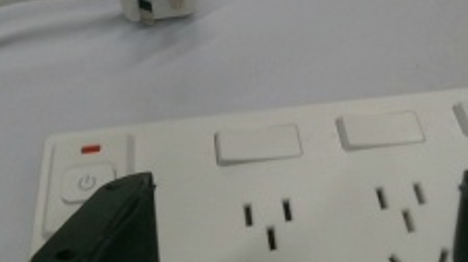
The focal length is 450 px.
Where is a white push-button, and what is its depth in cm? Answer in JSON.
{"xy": [256, 144], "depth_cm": 16.0}
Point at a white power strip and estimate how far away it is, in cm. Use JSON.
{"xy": [308, 196], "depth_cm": 15.0}
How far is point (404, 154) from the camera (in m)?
0.158
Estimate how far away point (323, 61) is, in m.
0.214
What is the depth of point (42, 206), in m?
0.149
